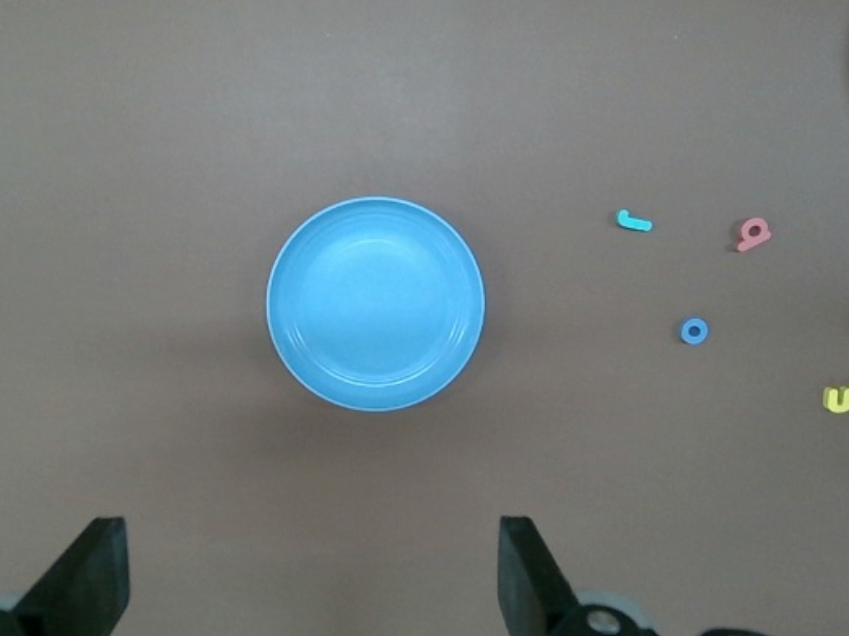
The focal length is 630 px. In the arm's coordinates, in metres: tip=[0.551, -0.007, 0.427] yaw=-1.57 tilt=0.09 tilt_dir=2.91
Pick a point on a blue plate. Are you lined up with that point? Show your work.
Blue plate: pixel (376, 285)
Where the gripper would land: (353, 276)
Error right in the image ~ 0.021 m
Error up in the image ~ -0.009 m
Image right, in the arm's axes = (cos(yaw), sin(yaw)) = (cos(-1.57), sin(-1.57)) = (0.001, -1.000)
Image up, in the arm's axes = (-sin(yaw), cos(yaw)) = (1.000, 0.001)
Move = error right * image right + error up * image up = 0.021 * (0.001, -1.000) + (-0.009) * (1.000, 0.001) = (-0.009, -0.021) m
Goal = tip + move = (0.551, -0.007) + (-0.009, -0.021) = (0.542, -0.028) m
Distance to move = sqrt((-0.009)**2 + (-0.021)**2) = 0.023 m
Lined up (within 0.02 m)? 0.023 >= 0.02, so no
